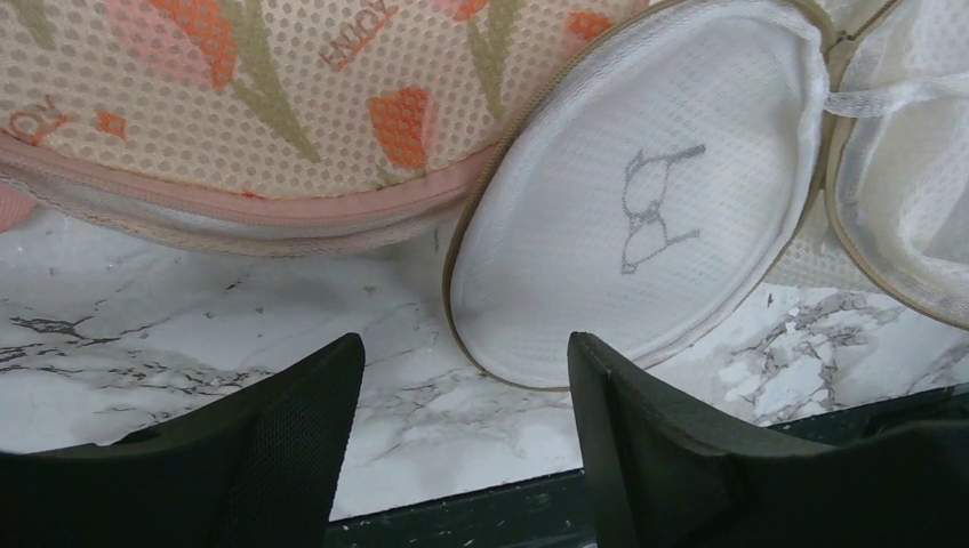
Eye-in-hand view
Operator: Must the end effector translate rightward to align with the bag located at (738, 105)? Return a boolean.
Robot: true
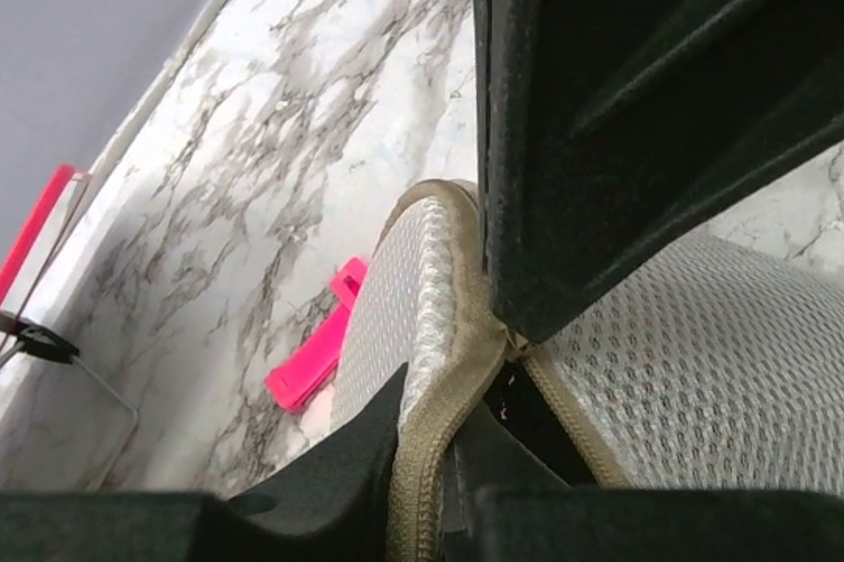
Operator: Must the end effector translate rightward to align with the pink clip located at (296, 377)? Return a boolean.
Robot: false
